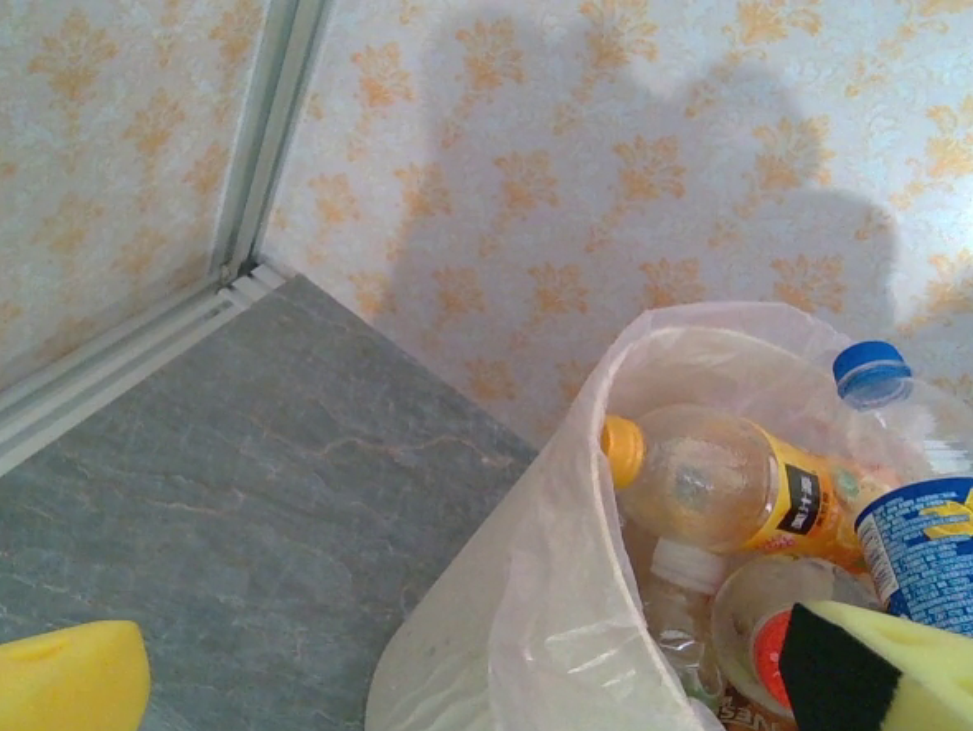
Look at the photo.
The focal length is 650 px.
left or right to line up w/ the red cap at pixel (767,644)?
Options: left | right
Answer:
right
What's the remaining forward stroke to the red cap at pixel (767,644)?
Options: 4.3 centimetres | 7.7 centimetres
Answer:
7.7 centimetres
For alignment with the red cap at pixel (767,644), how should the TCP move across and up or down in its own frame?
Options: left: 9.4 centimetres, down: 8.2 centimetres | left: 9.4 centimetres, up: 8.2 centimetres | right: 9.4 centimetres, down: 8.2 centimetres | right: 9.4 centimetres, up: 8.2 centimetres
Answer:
right: 9.4 centimetres, down: 8.2 centimetres
